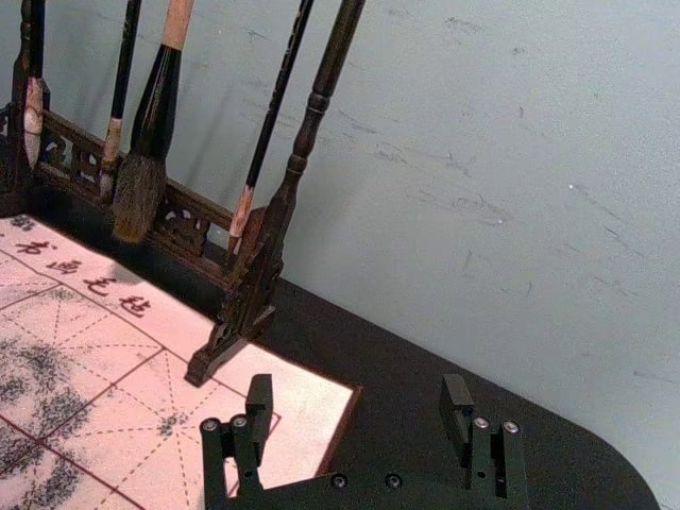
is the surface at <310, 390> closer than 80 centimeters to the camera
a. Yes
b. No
a. Yes

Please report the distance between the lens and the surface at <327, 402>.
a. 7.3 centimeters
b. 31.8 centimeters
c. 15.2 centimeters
b. 31.8 centimeters

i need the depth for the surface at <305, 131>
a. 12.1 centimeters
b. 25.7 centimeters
b. 25.7 centimeters

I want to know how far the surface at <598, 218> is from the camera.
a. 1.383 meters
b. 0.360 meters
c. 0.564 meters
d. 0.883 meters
b. 0.360 meters

